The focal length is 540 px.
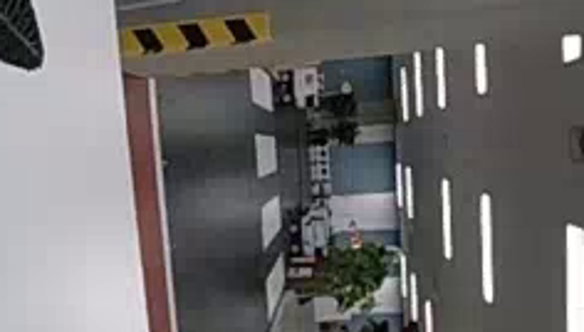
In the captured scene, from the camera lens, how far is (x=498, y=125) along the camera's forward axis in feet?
19.432

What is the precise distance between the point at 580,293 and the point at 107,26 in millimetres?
4168

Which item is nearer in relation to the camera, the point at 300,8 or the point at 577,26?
the point at 300,8

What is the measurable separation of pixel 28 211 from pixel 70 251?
71mm

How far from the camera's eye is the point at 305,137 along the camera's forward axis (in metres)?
10.583

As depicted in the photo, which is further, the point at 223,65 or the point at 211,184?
the point at 211,184

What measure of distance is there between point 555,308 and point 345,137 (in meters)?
6.688

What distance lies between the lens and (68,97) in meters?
0.490

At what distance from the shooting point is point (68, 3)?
0.504 metres

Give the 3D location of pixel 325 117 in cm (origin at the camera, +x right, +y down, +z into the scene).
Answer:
(61.6, -90.7, 1041.4)

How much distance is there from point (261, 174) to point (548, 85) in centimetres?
367.8

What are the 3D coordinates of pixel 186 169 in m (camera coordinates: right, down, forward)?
(-0.756, 0.029, 3.804)

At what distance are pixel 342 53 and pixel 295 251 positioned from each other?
710.5 centimetres

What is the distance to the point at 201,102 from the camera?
435.8 cm

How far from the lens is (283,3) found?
2.102 metres

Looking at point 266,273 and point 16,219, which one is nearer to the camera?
point 16,219

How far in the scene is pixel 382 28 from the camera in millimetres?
2229

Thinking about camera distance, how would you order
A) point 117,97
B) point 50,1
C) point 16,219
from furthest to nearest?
point 117,97 → point 50,1 → point 16,219

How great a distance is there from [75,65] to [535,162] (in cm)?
490.5

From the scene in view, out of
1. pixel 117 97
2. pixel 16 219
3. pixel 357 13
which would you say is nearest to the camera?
pixel 16 219

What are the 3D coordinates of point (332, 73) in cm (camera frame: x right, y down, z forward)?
(76.6, -178.1, 1061.3)

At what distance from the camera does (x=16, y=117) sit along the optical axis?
41.1cm

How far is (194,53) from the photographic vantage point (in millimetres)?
2381
